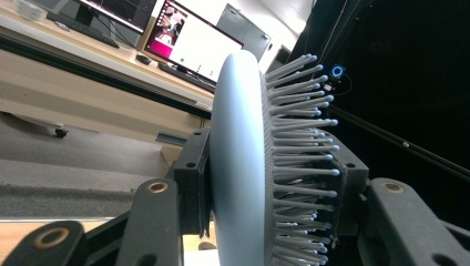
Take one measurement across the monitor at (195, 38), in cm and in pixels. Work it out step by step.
Real size ≈ 33.9 cm
Opposite edges: (181, 65), (205, 20)
Size in the image = √((205 − 181)² + (65 − 20)²) = 51 px
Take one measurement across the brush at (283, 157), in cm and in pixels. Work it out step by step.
Real size ≈ 4.3 cm
Opposite edges: (210, 159), (331, 157)
Size in the image = √((331 − 210)² + (159 − 157)²) = 121 px
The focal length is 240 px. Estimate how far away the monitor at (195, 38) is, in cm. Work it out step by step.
Depth = focal length × real size / size in the image = 240 × 33.9 / 51 = 159.5 cm
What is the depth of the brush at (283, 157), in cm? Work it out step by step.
Depth = focal length × real size / size in the image = 240 × 4.3 / 121 = 8.5 cm
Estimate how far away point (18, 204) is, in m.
1.066
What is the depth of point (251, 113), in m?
0.078
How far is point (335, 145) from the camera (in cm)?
8.8
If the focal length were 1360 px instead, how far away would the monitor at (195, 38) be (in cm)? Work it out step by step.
Depth = focal length × real size / size in the image = 1360 × 33.9 / 51 = 904.0 cm
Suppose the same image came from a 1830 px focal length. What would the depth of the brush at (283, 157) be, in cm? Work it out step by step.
Depth = focal length × real size / size in the image = 1830 × 4.3 / 121 = 65.0 cm
